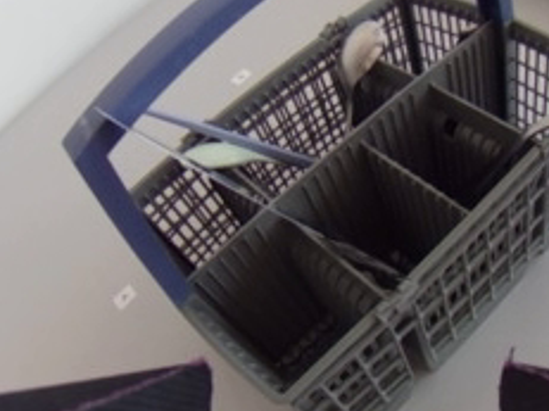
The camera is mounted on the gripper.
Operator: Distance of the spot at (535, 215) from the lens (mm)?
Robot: 244 millimeters
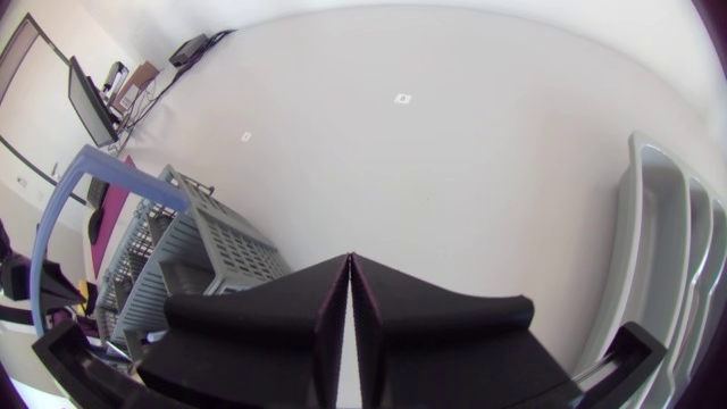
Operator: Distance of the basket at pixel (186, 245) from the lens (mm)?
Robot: 205 millimeters
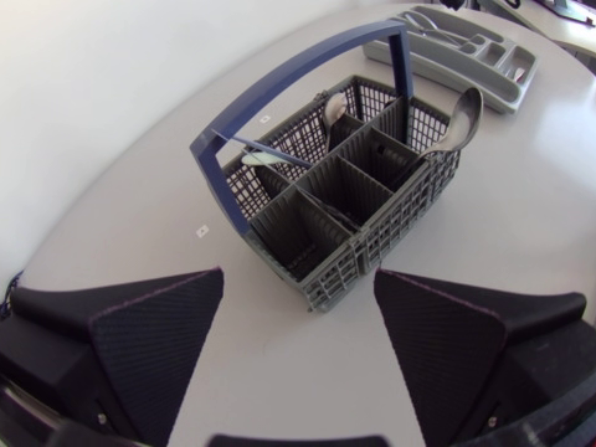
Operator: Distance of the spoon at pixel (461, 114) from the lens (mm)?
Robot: 184 millimeters
